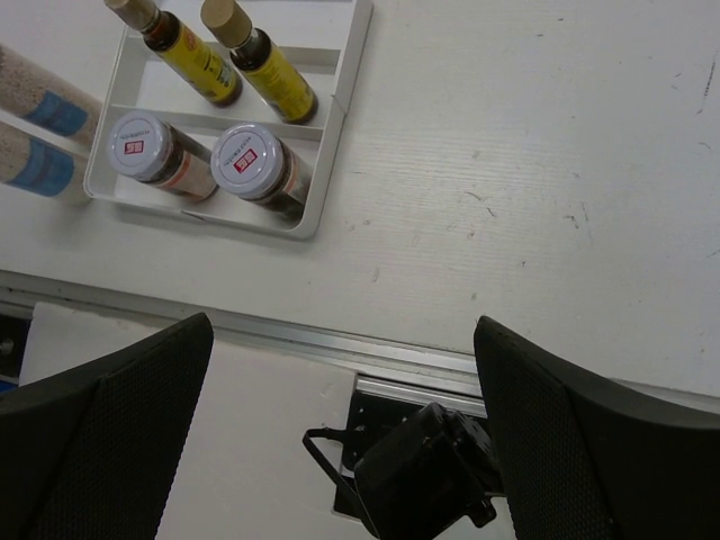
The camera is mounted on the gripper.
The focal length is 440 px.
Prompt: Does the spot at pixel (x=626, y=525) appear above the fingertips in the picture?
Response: no

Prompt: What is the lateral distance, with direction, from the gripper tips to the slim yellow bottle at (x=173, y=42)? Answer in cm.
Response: 15.8 cm left

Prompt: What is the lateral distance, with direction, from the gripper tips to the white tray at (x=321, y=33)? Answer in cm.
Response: 3.8 cm left

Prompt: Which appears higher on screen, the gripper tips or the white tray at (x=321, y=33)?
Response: the white tray at (x=321, y=33)

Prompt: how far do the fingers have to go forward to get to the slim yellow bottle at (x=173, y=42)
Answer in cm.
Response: ~31.5 cm

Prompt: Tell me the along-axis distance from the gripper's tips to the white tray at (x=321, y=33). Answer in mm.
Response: ~405 mm

